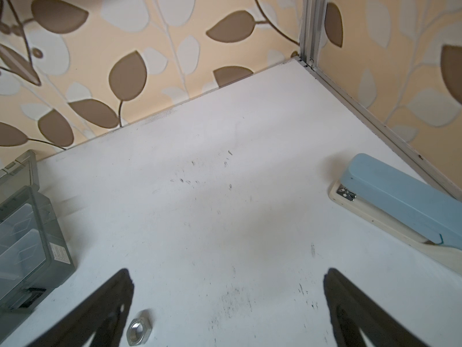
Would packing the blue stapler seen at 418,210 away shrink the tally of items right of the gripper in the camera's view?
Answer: Yes
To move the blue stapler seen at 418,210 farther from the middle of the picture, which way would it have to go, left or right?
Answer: Right
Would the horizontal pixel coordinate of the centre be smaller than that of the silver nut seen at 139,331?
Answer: No
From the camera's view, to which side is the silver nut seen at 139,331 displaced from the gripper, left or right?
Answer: Left
